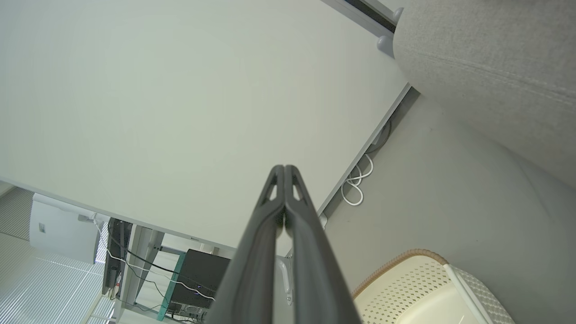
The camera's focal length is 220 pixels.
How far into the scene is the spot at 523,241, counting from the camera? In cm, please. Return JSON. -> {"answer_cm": 36.8}
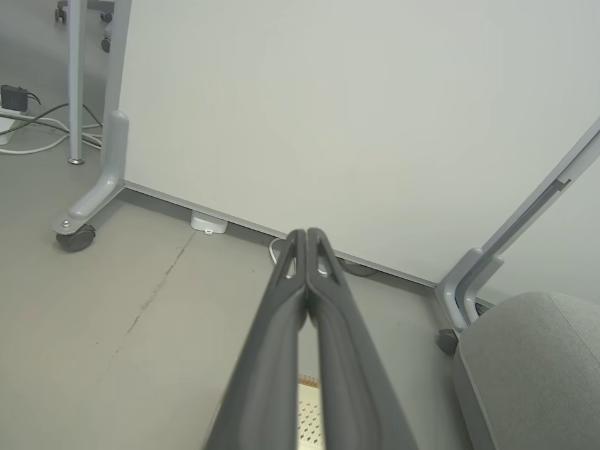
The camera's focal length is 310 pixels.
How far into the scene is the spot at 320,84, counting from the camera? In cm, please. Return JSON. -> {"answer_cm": 60.4}
